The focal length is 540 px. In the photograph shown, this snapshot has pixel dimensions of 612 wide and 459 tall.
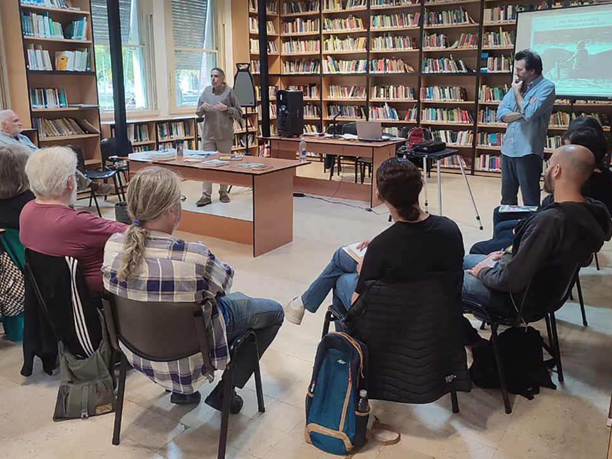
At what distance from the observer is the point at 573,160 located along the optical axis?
2344mm

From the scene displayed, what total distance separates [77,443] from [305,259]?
8.33 ft

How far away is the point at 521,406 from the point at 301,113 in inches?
204

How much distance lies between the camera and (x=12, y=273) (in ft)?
9.10

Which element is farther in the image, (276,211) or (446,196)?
(446,196)

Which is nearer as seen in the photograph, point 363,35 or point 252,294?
point 252,294

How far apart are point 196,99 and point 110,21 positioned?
271 centimetres

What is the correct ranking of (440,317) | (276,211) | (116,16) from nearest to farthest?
(440,317), (276,211), (116,16)

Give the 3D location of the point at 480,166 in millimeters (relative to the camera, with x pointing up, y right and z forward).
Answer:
(969, 2671, 8283)

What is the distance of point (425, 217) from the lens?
2.04 meters

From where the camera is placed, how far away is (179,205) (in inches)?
77.9

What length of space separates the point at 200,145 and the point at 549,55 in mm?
4968

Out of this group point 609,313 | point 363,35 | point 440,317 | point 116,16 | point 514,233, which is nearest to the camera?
point 440,317

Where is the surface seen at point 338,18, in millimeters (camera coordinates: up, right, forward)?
(3669, 568, 9382)

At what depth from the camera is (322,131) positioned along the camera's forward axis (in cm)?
963

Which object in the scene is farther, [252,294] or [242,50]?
[242,50]

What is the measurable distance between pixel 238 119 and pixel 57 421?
15.7ft

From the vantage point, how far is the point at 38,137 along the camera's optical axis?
6.23 metres

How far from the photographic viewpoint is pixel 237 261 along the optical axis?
4.36m

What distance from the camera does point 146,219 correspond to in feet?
6.25

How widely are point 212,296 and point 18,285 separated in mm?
1471

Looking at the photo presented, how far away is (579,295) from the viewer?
3.24m

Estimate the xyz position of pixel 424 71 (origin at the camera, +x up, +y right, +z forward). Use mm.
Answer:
(2484, 1862, 8492)
